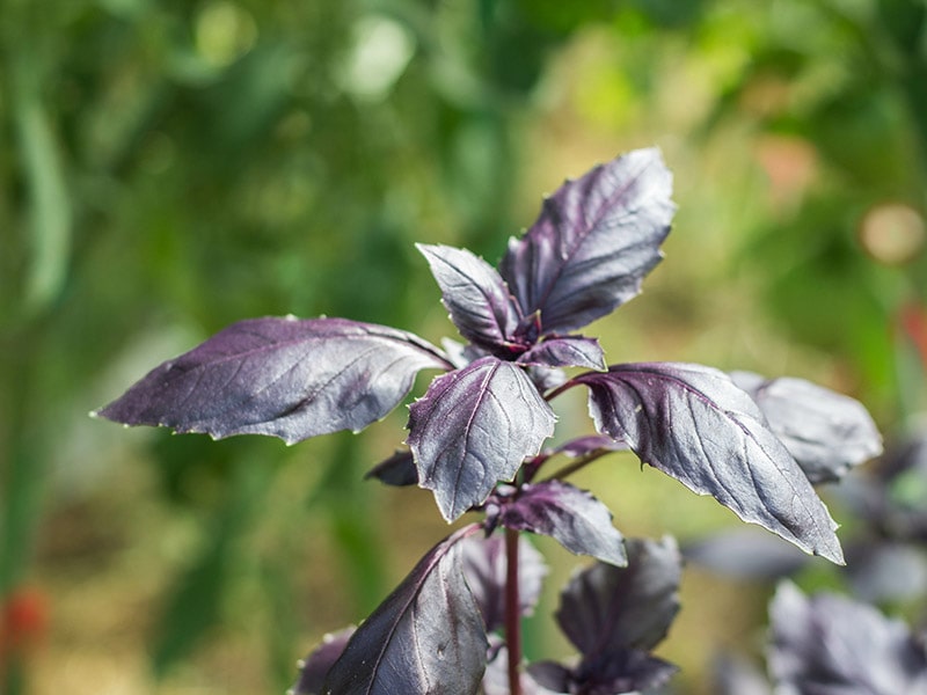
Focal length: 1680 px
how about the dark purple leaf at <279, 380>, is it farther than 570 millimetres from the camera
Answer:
no
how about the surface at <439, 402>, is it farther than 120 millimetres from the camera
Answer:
yes
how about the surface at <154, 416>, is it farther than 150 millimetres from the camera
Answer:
yes
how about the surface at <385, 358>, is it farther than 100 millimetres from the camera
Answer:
yes
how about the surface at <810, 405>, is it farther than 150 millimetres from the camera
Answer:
yes
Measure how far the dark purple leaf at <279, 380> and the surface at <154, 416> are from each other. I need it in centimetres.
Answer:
2.1 centimetres
